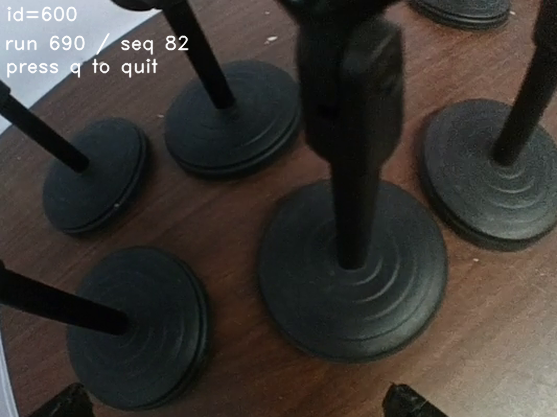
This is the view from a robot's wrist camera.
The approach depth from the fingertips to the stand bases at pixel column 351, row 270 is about 94 millimeters.
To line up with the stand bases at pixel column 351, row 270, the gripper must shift right.
